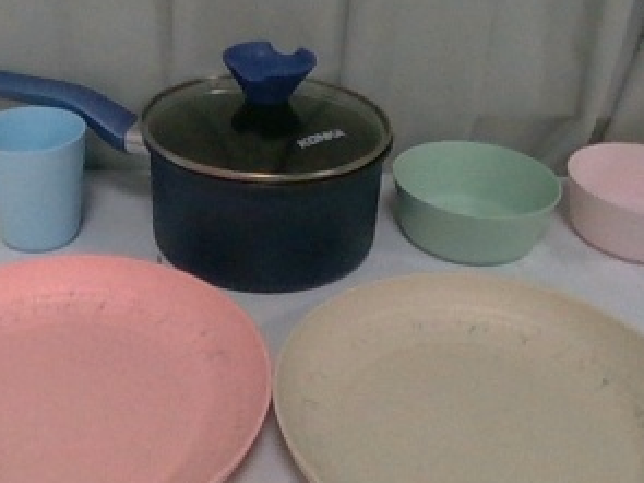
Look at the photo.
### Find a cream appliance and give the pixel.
not in frame

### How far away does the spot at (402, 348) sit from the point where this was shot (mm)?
approx. 524 millimeters

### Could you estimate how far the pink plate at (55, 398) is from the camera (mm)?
approx. 466 millimeters

